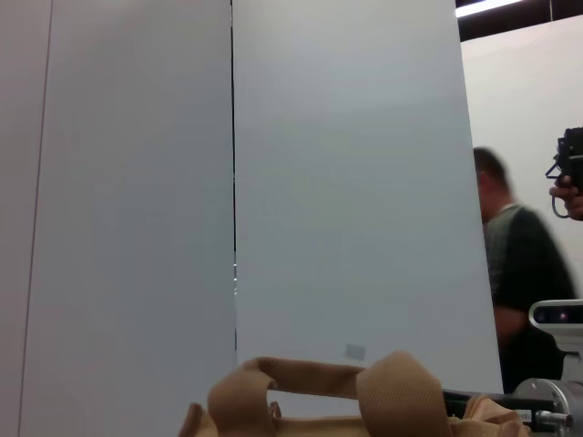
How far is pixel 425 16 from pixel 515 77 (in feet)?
7.94

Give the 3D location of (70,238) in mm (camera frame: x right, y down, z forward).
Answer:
(-257, 21, 670)

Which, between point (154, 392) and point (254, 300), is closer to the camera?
point (154, 392)

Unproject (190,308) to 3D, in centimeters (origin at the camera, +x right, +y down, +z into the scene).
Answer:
(-14.6, 13.5, 86.1)

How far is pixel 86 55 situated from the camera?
72.7cm

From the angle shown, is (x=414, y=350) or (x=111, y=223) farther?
(x=414, y=350)

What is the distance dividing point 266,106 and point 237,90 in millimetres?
71

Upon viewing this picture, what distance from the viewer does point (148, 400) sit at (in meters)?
0.75

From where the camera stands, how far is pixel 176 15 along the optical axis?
0.92 metres

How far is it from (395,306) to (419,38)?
44.9 cm

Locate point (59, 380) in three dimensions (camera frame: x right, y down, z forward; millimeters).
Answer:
(-254, 179, 631)

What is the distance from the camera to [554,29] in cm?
311.1

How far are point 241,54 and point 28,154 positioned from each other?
53.3 cm

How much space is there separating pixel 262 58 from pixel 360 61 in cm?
18.9

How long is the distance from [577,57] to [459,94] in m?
2.50

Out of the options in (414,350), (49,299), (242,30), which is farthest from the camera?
(242,30)

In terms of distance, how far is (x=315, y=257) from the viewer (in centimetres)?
93.5

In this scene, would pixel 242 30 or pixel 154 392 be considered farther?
pixel 242 30

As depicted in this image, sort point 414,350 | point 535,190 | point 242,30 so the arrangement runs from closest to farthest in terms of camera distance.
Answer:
point 414,350 < point 242,30 < point 535,190

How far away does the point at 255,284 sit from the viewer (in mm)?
964

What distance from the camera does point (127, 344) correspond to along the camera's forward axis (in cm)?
72.9

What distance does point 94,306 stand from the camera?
689mm

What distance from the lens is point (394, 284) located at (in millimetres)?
877
